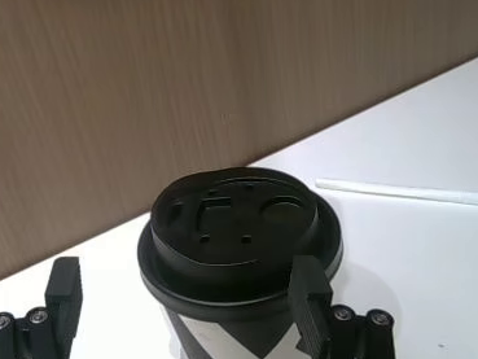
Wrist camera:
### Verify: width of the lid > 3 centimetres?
Yes.

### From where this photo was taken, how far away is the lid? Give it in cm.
19.3 centimetres.

